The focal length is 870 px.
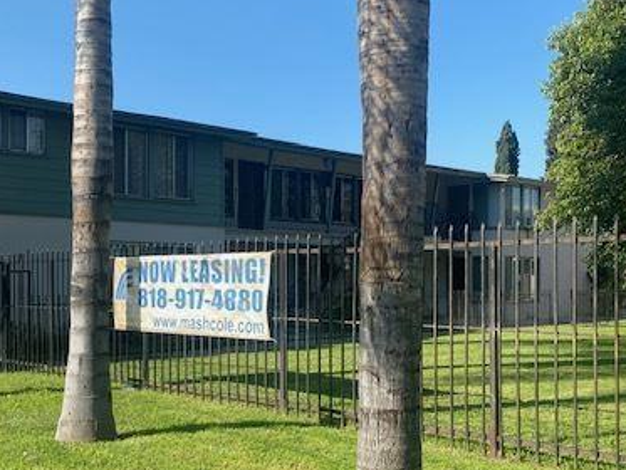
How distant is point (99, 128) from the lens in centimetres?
810

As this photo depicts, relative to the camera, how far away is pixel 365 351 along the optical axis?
16.2 feet

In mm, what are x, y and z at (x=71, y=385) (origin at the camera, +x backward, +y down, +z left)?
(-7849, 1365, 2195)

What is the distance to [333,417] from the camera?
8.78 m

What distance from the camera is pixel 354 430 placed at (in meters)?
8.27

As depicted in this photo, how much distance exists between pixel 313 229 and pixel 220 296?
1774cm

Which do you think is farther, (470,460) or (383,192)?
(470,460)

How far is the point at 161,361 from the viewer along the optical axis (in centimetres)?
1148

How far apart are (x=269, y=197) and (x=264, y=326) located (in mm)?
16653

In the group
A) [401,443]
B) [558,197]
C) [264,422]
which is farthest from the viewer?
[558,197]

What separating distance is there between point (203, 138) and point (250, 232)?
157 inches

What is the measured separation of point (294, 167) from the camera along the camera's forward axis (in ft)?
87.9

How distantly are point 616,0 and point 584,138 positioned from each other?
1160cm

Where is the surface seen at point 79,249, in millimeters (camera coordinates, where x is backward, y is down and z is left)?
(-7991, 134, 2139)

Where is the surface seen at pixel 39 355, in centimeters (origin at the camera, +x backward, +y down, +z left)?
(-1383, 192, 437)

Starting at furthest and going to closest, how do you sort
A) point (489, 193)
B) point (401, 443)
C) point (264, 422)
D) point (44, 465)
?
point (489, 193) > point (264, 422) > point (44, 465) > point (401, 443)

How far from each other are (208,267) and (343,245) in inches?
73.3

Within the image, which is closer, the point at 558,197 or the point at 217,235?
the point at 558,197

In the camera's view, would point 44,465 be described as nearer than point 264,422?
Yes

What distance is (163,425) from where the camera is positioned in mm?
8556

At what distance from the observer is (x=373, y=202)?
15.9 ft

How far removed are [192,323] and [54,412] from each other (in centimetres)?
178

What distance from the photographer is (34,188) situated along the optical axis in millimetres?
19230
